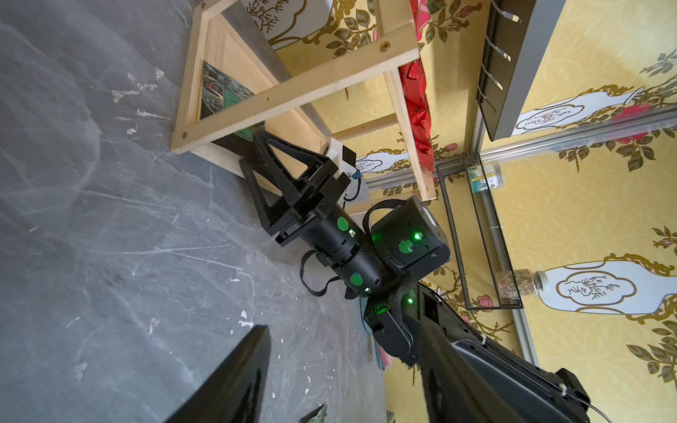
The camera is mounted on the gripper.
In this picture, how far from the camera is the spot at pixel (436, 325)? 247 mm
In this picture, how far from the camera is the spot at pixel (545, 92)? 619 mm
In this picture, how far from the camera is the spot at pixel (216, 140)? 245 mm
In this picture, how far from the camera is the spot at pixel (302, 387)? 342 mm
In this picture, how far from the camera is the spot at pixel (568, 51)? 520 mm
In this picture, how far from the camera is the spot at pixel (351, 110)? 637 mm
